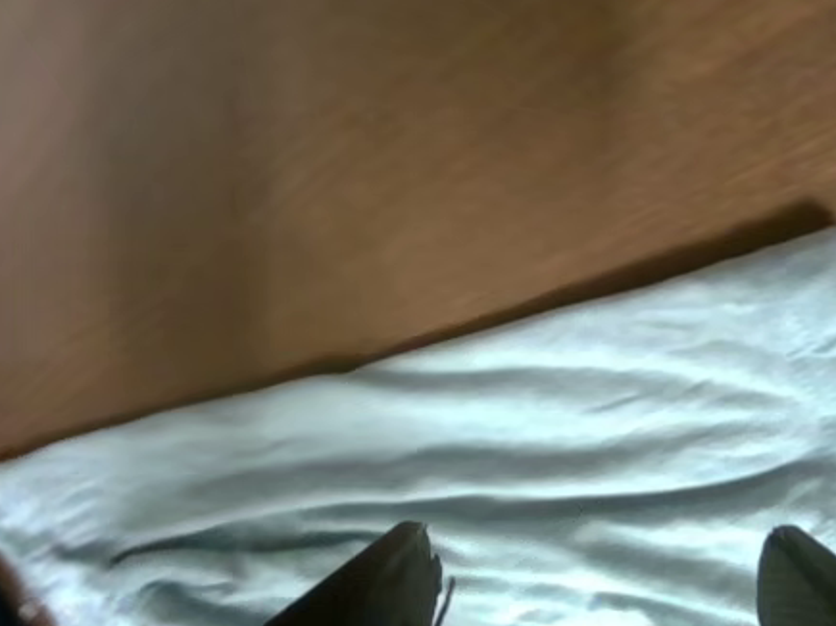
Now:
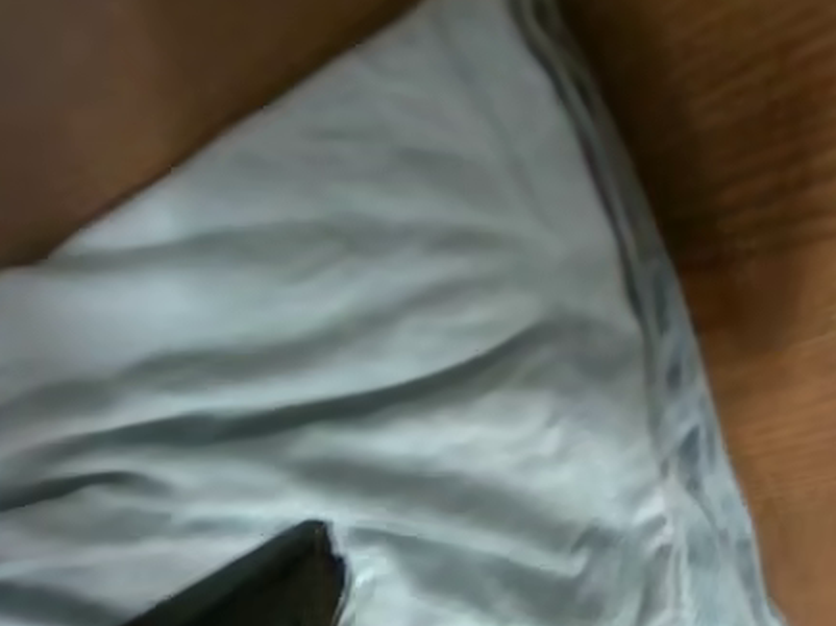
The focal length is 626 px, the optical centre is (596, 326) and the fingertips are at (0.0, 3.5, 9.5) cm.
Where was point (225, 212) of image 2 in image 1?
[536, 358]
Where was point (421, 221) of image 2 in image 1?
[713, 383]
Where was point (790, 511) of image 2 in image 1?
out of view
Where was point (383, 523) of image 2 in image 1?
[654, 593]
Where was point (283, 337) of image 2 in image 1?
[566, 447]
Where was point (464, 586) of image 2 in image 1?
out of view
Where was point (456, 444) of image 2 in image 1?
[726, 541]
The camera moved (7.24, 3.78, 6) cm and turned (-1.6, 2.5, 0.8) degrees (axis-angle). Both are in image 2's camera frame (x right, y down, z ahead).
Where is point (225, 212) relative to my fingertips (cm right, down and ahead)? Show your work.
In image 1: (536, 358)
Lens distortion: small
With the camera's turn undone = (536, 358) rotated by (1.6, -2.5, -0.8) degrees = (509, 342)
Parallax in x = 509 - 225 = 284 px
Pixels from centre = 509 - 596 = -87 px
Depth = (focal length · move right - pixels from centre · move ahead) / parallax = (626 · 7.24 - (-87) · 6) / 284 = (4532.24 - (-522)) / 284 = 5054.24 / 284 = 17.8 cm
Right of the camera = (x - centre x) · depth / focal length = (225 - 596) · 17.8 / 626 = -10.5 cm
Down from the camera = (y - centre y) · depth / focal length = (212 - 326) · 17.8 / 626 = -3.2 cm
From the fingertips = (right, down, depth) - fingertips = (-10.5, -3.2, 17.8) - (0.0, 3.5, 9.5) = (-10.5, -6.7, 8.3) cm
Between the fingers? no
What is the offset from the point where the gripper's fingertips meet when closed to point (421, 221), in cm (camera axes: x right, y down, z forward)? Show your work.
In image 1: (713, 383)
Lens distortion: small
With the camera's turn undone = (713, 383) rotated by (1.6, -2.5, -0.8) degrees = (685, 364)
Parallax in x = 685 - 421 = 264 px
Pixels from centre = 685 - 596 = 89 px
Depth = (focal length · move right - pixels from centre · move ahead) / parallax = (626 · 7.24 - 89 · 6) / 264 = (4532.24 - 534) / 264 = 3998.24 / 264 = 15.1 cm
Right of the camera = (x - centre x) · depth / focal length = (421 - 596) · 15.1 / 626 = -4.2 cm
Down from the camera = (y - centre y) · depth / focal length = (221 - 326) · 15.1 / 626 = -2.5 cm
From the fingertips = (right, down, depth) - fingertips = (-4.2, -2.5, 15.1) - (0.0, 3.5, 9.5) = (-4.2, -6.0, 5.6) cm
Between the fingers? no
